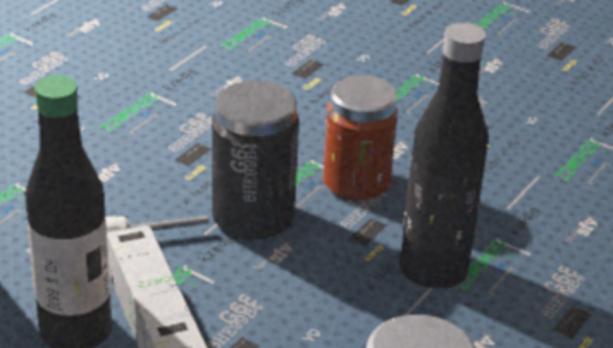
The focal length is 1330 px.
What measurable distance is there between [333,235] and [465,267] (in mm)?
125

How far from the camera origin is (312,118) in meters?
1.342

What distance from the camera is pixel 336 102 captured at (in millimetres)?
1183

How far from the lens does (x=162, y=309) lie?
102.9 cm

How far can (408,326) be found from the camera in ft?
3.429

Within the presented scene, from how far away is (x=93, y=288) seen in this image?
3.362 ft

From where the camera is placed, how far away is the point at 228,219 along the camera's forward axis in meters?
1.167

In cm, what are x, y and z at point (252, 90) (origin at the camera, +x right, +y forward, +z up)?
(-4.7, 114.4, 7.1)

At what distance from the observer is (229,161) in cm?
113.0

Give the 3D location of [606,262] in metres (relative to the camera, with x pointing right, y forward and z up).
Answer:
(0.261, 1.177, -0.077)

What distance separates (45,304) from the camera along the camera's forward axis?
3.380 ft

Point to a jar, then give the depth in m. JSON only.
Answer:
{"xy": [253, 159], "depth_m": 1.121}

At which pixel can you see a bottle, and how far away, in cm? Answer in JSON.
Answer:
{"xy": [446, 169], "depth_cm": 106.5}
